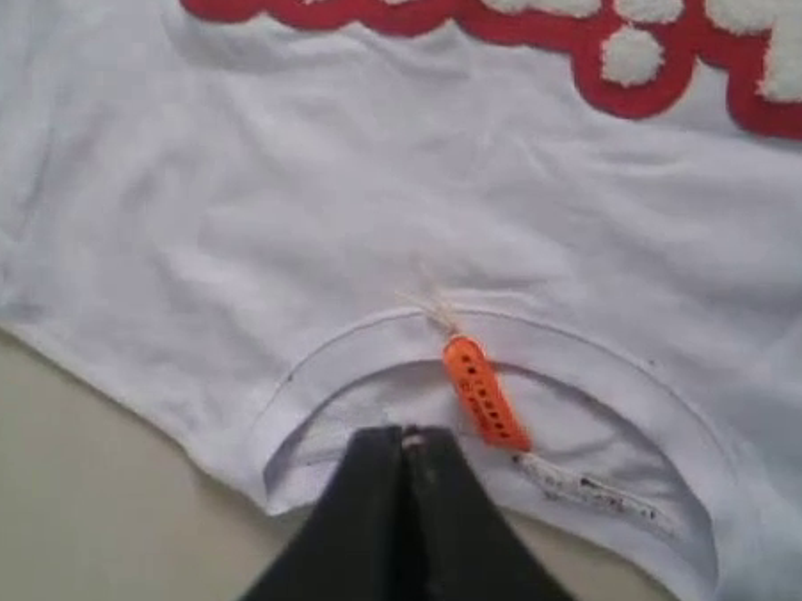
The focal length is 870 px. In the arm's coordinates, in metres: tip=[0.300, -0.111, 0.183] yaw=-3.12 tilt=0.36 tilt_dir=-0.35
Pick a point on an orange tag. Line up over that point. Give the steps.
Orange tag: pixel (486, 392)
Where the gripper would land: (594, 229)
Error right in the picture ≈ -0.033 m
Error up in the picture ≈ -0.058 m
Picture right, in the arm's axes = (cos(yaw), sin(yaw)) = (cos(-3.12), sin(-3.12)) = (-1.000, -0.022)
Picture up, in the arm's axes = (-sin(yaw), cos(yaw)) = (0.022, -1.000)
Move = error right × picture right + error up × picture up = -0.033 × (-1.000, -0.022) + (-0.058) × (0.022, -1.000) = (0.032, 0.059) m
Target = tip + move = (0.300, -0.111) + (0.032, 0.059) = (0.332, -0.052) m
Length of the move = √(0.032² + 0.059²) = 0.067 m
Lined up before the move (within 0.02 m)? 0.067 ≥ 0.02, so no
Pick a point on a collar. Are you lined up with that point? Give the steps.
Collar: pixel (313, 381)
Where the gripper would land: (594, 229)
Error right in the picture ≈ -0.109 m
Error up in the picture ≈ -0.070 m
Picture right, in the arm's axes = (cos(yaw), sin(yaw)) = (cos(-3.12), sin(-3.12)) = (-1.000, -0.022)
Picture up, in the arm's axes = (-sin(yaw), cos(yaw)) = (0.022, -1.000)
Move = error right × picture right + error up × picture up = -0.109 × (-1.000, -0.022) + (-0.070) × (0.022, -1.000) = (0.107, 0.072) m
Target = tip + move = (0.300, -0.111) + (0.107, 0.072) = (0.407, -0.039) m
Length of the move = √(0.107² + 0.072²) = 0.129 m
Lined up (within 0.02 m)? 0.129 ≥ 0.02, so no
